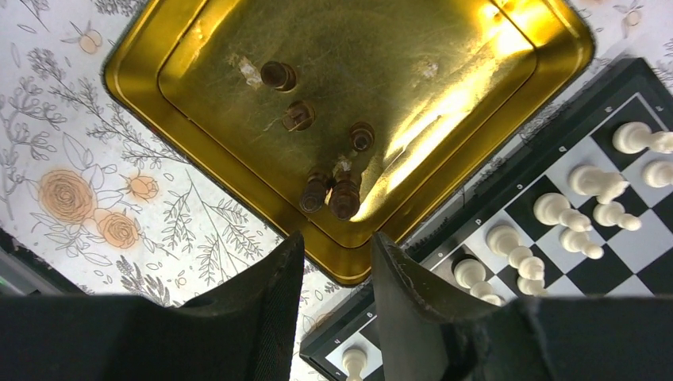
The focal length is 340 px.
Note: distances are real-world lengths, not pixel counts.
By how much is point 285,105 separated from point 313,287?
0.422 feet

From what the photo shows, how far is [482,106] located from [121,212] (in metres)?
0.249

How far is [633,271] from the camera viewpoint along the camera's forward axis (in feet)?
0.717

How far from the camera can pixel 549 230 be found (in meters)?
0.212

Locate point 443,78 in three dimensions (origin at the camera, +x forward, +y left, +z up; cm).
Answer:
(20.3, -6.1, 6.8)

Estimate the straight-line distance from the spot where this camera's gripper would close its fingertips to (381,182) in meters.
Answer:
0.081

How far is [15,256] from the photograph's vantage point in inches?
9.86

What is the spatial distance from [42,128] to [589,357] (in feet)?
0.971

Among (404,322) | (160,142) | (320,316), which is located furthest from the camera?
(320,316)

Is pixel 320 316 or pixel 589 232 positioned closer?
pixel 589 232

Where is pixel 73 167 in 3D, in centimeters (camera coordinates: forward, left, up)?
(22.9, 18.0, 1.9)

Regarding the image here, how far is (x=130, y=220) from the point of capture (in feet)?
0.783

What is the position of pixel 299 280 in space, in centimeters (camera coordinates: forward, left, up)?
(12.4, 1.5, -3.1)

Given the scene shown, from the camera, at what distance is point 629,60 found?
19.1 centimetres

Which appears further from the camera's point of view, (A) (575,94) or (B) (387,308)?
(A) (575,94)

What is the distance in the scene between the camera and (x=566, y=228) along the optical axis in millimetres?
212

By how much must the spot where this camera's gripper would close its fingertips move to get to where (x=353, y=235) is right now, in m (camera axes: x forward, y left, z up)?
(0.081, -0.010, -0.009)

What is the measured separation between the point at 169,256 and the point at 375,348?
161 mm

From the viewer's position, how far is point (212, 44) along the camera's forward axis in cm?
20.1

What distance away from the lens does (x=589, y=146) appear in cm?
19.8

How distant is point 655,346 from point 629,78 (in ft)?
0.720

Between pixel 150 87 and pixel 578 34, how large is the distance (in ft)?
0.731

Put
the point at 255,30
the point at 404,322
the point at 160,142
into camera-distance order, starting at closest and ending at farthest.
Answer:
the point at 404,322, the point at 255,30, the point at 160,142

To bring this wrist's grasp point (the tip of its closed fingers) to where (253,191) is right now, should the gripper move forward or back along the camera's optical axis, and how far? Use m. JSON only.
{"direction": "forward", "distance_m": 0.043}

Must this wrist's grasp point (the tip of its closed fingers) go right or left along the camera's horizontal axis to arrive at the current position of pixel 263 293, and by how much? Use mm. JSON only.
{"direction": "left", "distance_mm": 17}

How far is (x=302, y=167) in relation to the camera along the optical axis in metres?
0.220

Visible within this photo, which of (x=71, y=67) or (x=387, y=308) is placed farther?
(x=71, y=67)
